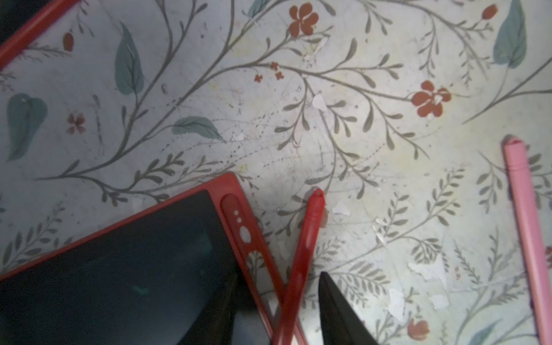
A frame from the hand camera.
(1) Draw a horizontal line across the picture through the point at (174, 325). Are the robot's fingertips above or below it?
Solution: above
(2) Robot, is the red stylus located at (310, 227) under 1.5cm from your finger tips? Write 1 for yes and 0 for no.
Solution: 0
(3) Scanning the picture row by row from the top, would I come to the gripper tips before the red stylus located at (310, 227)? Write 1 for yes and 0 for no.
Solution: 0
